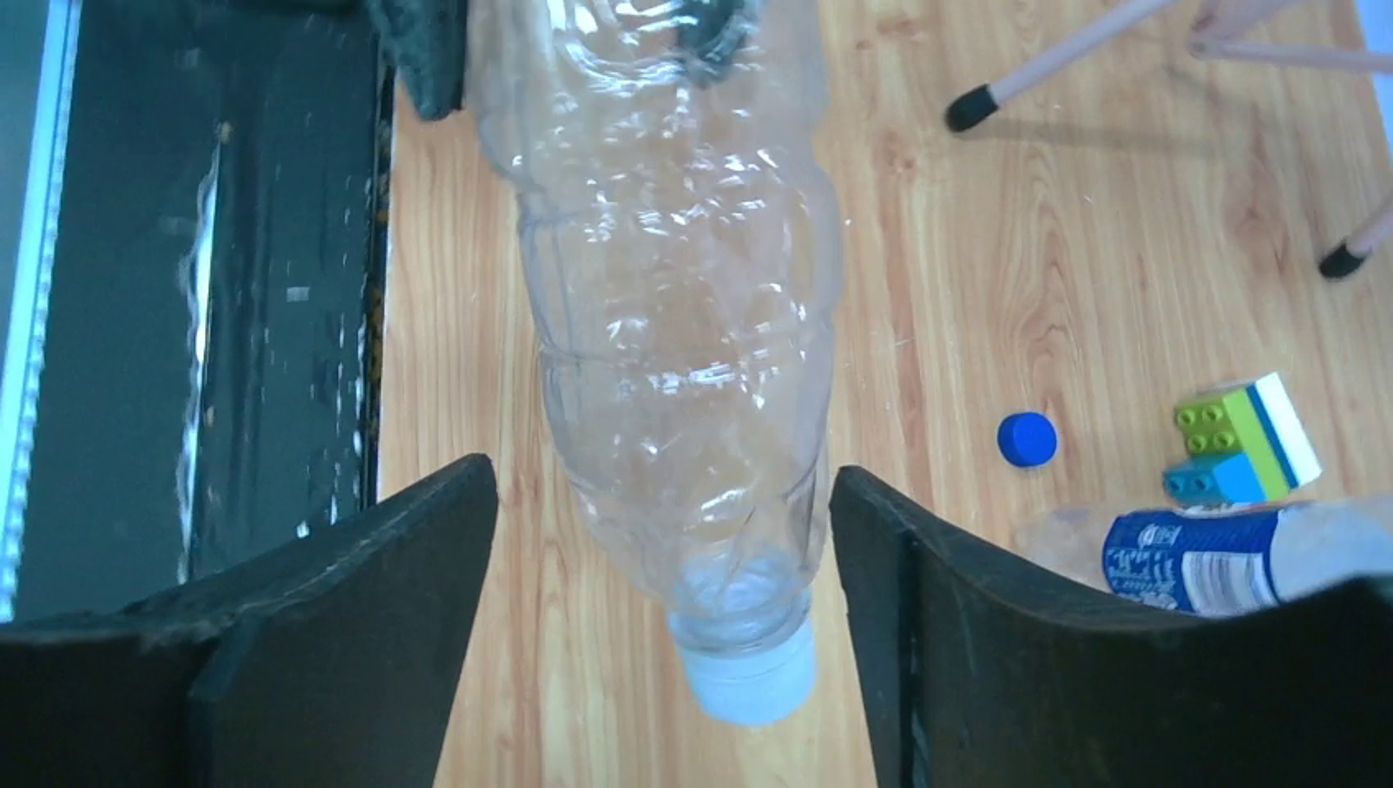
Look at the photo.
Which side of the bottle at (651,102), left or right, should a spoon go if it must sit between the bottle at (651,102) and the dark blue round screw cap at (1027,439) in the picture?
=> Right.
Suppose the planner flips the frame vertically. Which side, left or right, holds the dark blue round screw cap at (1027,439)?
=> Right.
If pixel rows were numbered from the bottom of the photo upward, which of the bottle at (651,102) or the dark blue round screw cap at (1027,439) would sit on a higher-numbered row?
=> The bottle.
